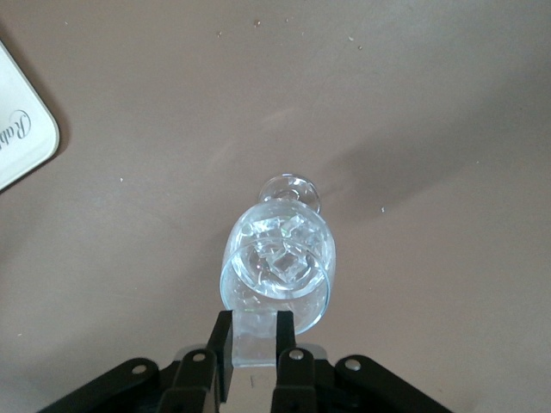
1. I need the actual distance from pixel column 38, row 306 to pixel column 39, row 163, not the on-screen one. Answer in centimetres. Reply in plain English.
Roughly 19.8 cm in a straight line.
2. Find the distance between pixel column 38, row 306 and the camera. Answer in centimetres. Reply in plain English.
Depth: 43.7 cm.
3. Give the depth of pixel column 368, row 142 relative to the camera. Answer in centimetres. Reply in plain English.
Maybe 35.2 cm.
4. Please verify whether the lens is less than 60 cm from pixel column 39, row 163.
yes
5. Please compute the straight-line distance between pixel column 368, row 142 and pixel column 66, row 149. Answer in centimetres. Reply in plain English.
Looks like 33.9 cm.
6. depth of pixel column 58, row 397
Answer in centimetres. Reply in plain English.
About 47.6 cm from the camera.
